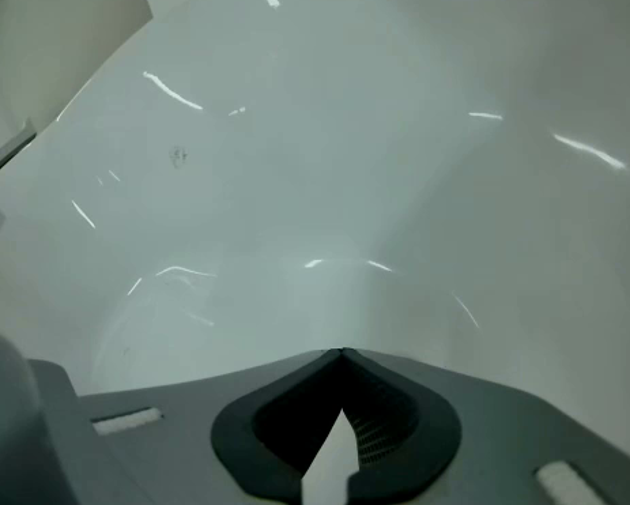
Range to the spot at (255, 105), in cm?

Around 21.9 centimetres.

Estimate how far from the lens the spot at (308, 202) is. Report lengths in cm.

Around 27.8 centimetres.

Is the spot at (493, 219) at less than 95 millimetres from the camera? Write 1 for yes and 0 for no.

0

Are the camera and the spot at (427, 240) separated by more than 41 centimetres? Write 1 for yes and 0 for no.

0

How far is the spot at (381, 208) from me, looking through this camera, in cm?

Around 24.1 centimetres.

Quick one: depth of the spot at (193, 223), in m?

Around 0.366 metres.

